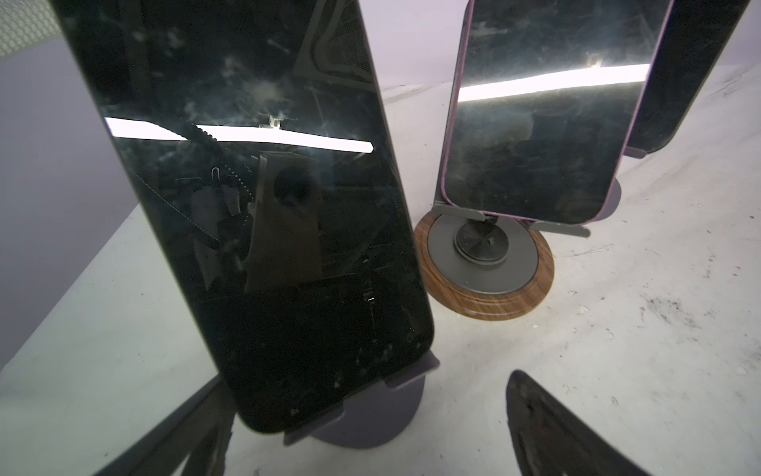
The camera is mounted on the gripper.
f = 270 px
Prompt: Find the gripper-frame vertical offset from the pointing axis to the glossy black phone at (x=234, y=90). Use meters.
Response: 0.088 meters up

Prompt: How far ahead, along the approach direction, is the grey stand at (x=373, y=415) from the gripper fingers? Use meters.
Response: ~0.022 meters

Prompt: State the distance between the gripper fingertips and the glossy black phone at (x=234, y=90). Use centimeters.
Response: ~9.6 centimeters

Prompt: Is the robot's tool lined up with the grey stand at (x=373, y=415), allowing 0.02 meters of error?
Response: No

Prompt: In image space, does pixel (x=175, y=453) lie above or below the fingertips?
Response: Below

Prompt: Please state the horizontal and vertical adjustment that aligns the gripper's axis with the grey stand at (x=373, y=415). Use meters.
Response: 0.001 meters right / 0.051 meters down

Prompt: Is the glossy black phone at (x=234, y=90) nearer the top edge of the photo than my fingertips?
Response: Yes

